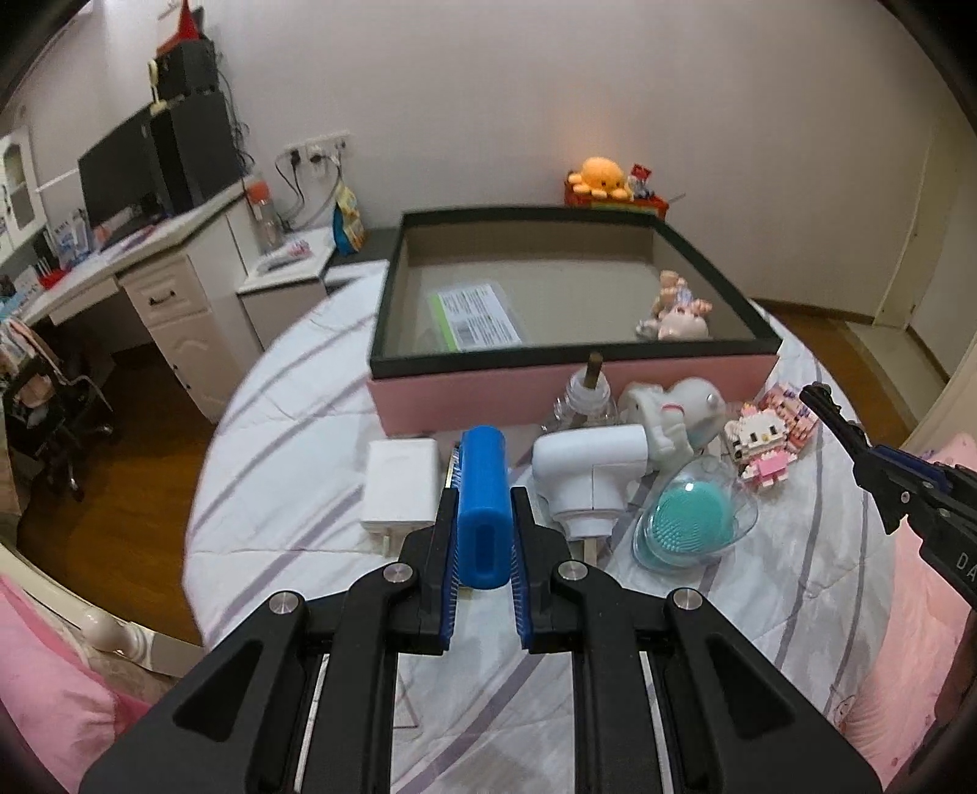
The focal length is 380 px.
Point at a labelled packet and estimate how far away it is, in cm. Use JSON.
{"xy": [476, 317], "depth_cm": 24.8}
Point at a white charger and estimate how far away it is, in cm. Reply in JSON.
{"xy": [400, 482], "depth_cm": 18.5}
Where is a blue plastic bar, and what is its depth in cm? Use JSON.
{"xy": [482, 513], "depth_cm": 9.4}
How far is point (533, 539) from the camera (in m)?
0.087
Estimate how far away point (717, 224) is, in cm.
126.7
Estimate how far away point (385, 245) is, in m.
1.132
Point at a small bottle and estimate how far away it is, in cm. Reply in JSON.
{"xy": [580, 397], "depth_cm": 18.4}
